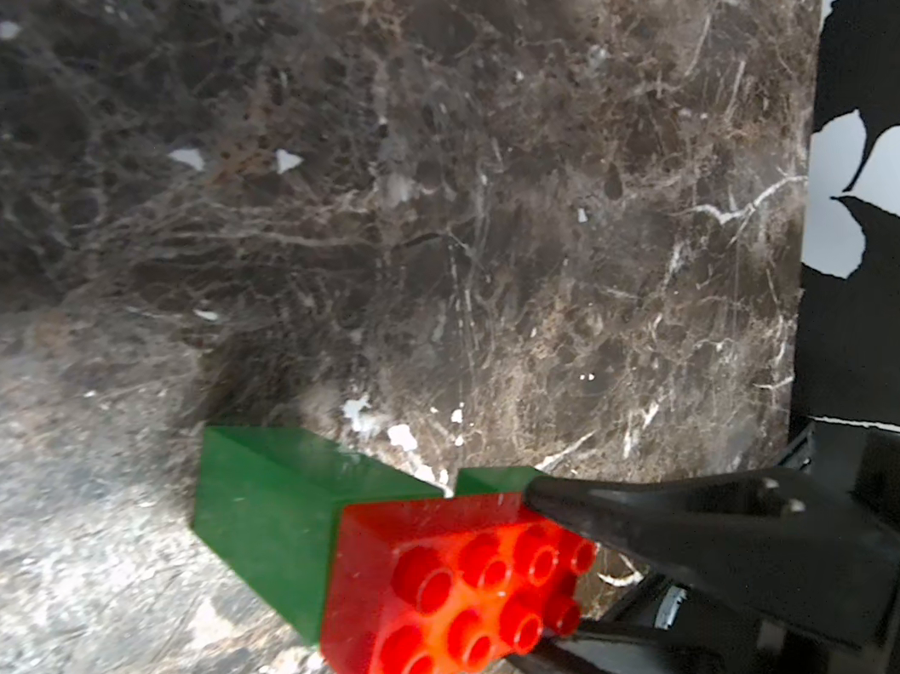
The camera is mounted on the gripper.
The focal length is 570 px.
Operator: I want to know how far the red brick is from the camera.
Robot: Approx. 10.6 centimeters.
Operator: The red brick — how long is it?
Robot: Approx. 5.6 centimeters.
